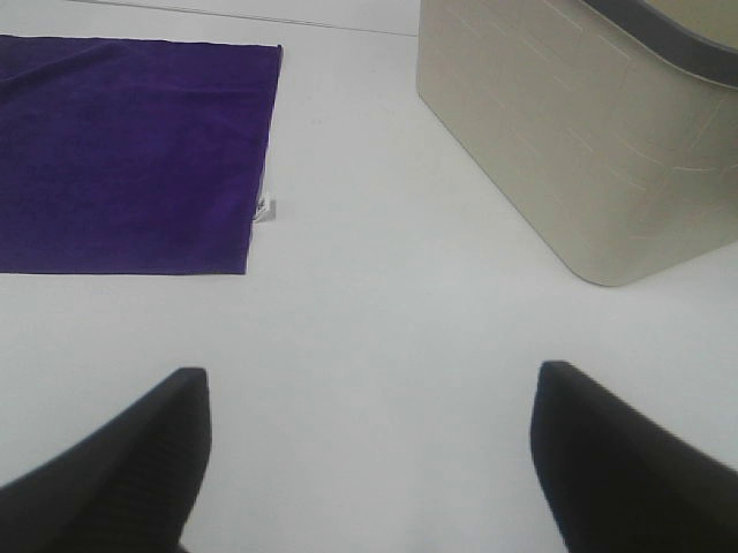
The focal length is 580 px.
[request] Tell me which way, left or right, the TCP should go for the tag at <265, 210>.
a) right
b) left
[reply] b) left
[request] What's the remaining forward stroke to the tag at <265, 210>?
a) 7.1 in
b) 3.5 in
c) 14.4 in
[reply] c) 14.4 in
